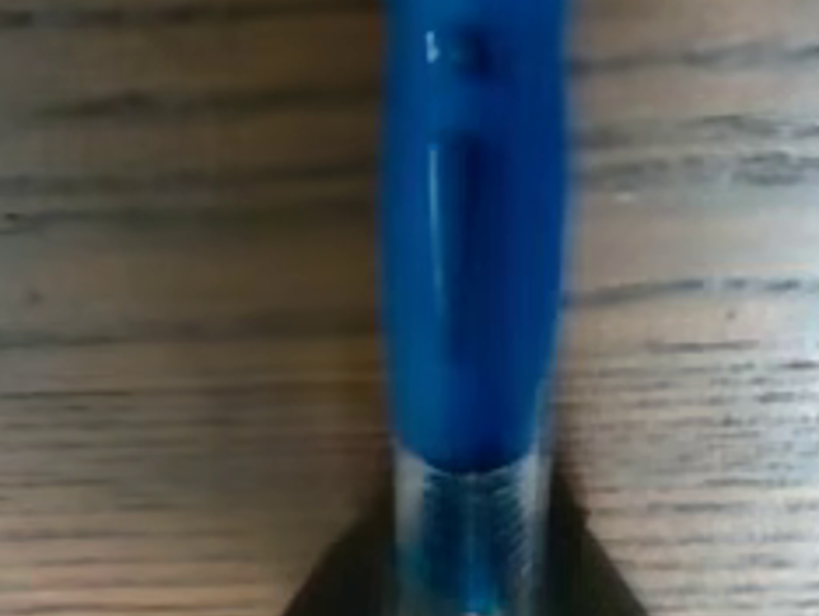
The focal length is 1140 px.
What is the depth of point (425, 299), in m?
0.078
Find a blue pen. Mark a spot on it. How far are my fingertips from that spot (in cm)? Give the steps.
Where the fingertips would meet: pixel (467, 578), depth ≈ 9.5 cm
Blue pen: pixel (474, 131), depth ≈ 7.2 cm
Forward = object depth − fingertip depth = 7.2 − 9.5 = -2.3 cm
Right of the fingertips ≈ 0.1 cm
Down from the fingertips ≈ -3.7 cm
Distance = √(forward² + right² + down²) = √((-2.3)² + 0.1² + (-3.7)²) = 4.4 cm
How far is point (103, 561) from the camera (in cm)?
9.8
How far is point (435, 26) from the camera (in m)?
0.070
